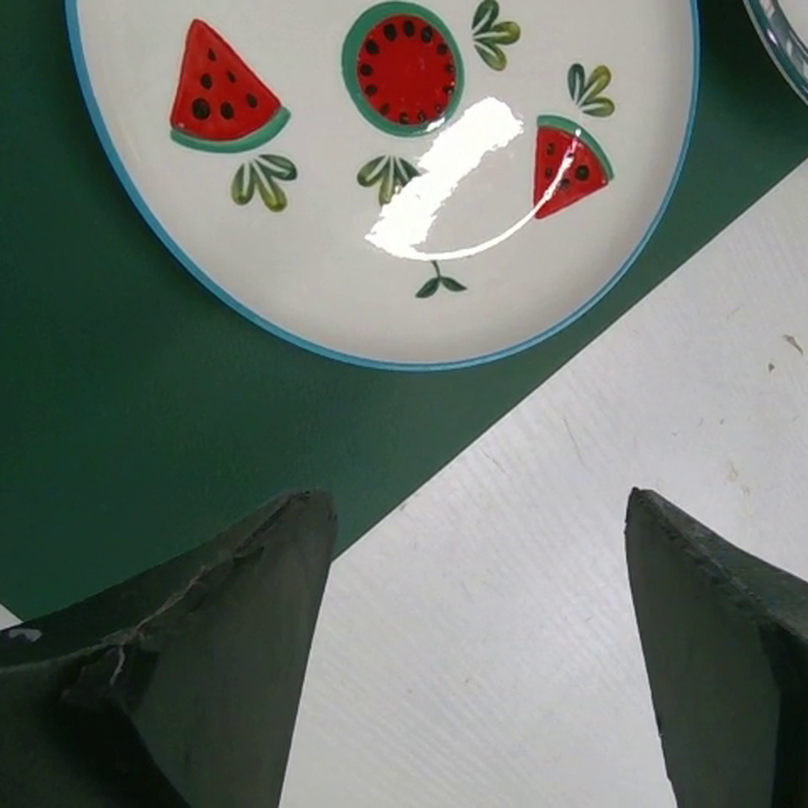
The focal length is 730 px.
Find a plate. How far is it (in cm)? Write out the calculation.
Position in the image: (394, 160)
Opposite edges: (125, 185), (672, 185)
Size in pixels = 672 - 125 = 547 px
True size ≈ 19.2 cm
Distance = focal length * true size / size in pixels = 730 * 19.2 / 547 = 25.6 cm
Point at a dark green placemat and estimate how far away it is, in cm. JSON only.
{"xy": [12, 374], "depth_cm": 22.7}
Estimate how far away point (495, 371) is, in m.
0.290
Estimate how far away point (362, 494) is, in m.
0.281
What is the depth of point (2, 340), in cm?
22.4
